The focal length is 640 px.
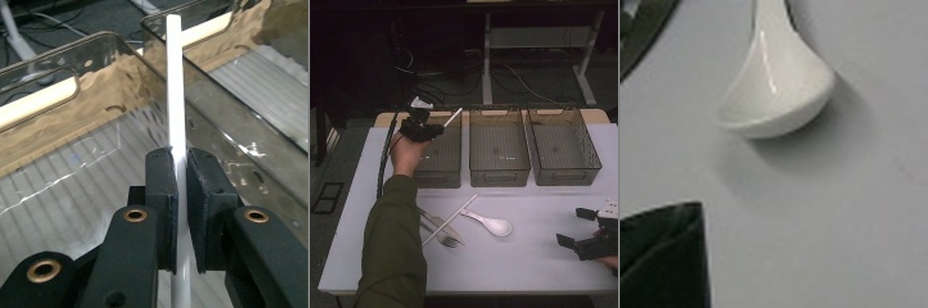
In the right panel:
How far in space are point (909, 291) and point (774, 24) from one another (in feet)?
0.434

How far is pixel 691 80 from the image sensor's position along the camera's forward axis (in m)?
0.279

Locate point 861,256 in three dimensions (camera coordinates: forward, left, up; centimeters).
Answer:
(18.2, -2.5, -2.9)

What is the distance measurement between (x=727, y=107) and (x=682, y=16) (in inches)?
3.96

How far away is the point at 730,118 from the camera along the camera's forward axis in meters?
0.228

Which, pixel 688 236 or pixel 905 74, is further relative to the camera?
pixel 905 74

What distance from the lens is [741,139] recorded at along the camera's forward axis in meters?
0.240

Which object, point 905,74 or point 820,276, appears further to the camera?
point 905,74

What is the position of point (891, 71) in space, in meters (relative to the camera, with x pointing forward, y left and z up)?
(0.237, -0.044, 0.031)

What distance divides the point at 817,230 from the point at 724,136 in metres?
0.065

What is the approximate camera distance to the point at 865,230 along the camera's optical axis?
18.9 cm

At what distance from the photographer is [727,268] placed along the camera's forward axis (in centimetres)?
19.9

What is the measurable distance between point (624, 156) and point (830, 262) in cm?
10.4

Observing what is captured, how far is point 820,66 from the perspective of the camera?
23.1 centimetres

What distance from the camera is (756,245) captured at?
0.659ft

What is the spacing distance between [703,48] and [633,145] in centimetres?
5.8

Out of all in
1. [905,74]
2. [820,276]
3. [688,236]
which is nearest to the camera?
[688,236]

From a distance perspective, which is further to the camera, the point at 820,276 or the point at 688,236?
the point at 820,276

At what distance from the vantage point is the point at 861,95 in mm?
233

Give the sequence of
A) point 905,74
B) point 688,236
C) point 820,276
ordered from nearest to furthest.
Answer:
point 688,236
point 820,276
point 905,74

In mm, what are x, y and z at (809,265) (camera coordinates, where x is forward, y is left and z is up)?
(187, -11, -32)

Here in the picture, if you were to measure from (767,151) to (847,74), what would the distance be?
0.044 meters

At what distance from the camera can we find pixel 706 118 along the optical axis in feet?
0.843
